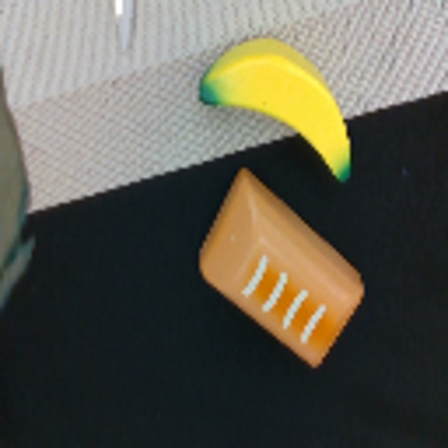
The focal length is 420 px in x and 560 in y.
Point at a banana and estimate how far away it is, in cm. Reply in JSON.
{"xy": [288, 99], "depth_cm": 19.9}
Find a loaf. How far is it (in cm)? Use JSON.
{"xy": [281, 267], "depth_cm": 22.2}
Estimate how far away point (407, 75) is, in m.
0.215
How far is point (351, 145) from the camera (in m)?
0.229
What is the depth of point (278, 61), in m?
0.194
